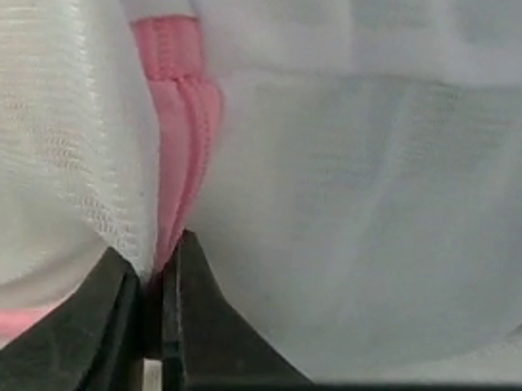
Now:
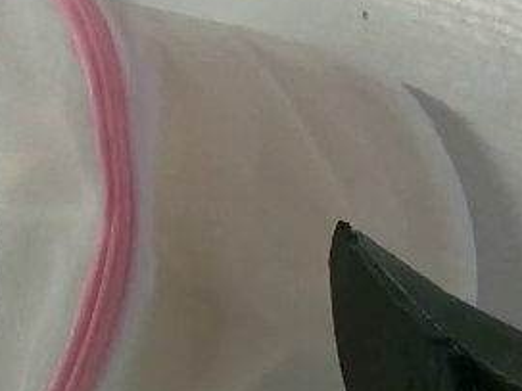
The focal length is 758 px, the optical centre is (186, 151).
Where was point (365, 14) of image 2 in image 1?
out of view
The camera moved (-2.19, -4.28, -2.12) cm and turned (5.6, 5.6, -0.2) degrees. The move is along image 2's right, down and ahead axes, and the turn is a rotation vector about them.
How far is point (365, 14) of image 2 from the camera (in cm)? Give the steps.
In image 1: out of view, so can't triangulate
Depth ≈ 30.7 cm
